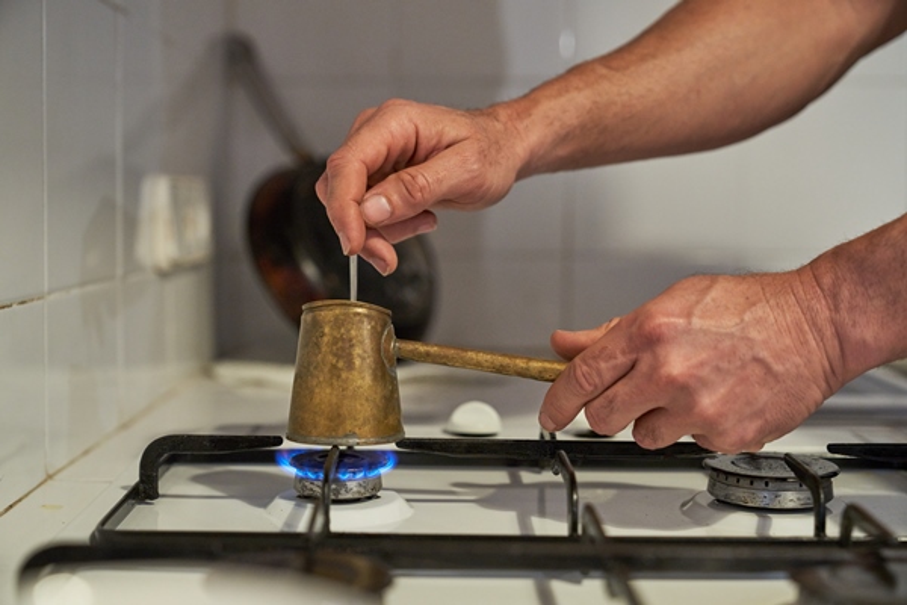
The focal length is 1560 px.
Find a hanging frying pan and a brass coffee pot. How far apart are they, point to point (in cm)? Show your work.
Hanging frying pan: pixel (312, 235), depth ≈ 145.1 cm
Brass coffee pot: pixel (369, 372), depth ≈ 98.4 cm
Difference in the image plane ≈ 13.2 cm
Depth difference = 145.1 − 98.4 = 46.7 cm
Total distance = √(difference in the image plane² + depth difference²) = √(13.2² + 46.7²) = 48.5 cm
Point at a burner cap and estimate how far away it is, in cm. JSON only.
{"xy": [765, 480], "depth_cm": 99.9}
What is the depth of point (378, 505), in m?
0.975
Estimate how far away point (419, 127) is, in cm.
110.3
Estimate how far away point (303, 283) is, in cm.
143.6
